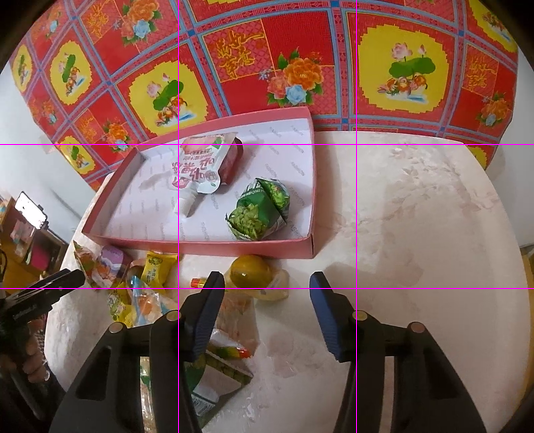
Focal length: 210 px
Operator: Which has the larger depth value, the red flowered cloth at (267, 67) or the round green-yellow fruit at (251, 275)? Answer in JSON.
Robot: {"value": "red flowered cloth"}
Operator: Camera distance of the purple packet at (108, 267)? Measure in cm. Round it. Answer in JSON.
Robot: {"value_cm": 16}
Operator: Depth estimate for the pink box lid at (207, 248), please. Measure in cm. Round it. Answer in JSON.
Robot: {"value_cm": 14}
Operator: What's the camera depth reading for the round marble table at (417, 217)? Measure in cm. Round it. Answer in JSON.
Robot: {"value_cm": 14}
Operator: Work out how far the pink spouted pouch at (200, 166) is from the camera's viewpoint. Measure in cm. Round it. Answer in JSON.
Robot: {"value_cm": 19}
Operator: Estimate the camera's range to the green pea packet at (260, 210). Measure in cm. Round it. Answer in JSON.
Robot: {"value_cm": 13}
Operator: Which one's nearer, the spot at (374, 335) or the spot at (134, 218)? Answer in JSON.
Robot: {"value": "spot at (374, 335)"}
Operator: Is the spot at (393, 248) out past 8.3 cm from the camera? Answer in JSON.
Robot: {"value": true}
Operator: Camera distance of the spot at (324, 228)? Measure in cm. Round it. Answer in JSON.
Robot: {"value_cm": 15}
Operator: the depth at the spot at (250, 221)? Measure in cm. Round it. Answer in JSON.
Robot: {"value_cm": 13}
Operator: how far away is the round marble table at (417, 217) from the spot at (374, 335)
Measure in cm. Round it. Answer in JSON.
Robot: {"value_cm": 12}
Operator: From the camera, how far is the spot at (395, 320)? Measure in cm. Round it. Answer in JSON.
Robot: {"value_cm": 10}
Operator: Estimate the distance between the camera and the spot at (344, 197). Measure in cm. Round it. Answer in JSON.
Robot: {"value_cm": 17}
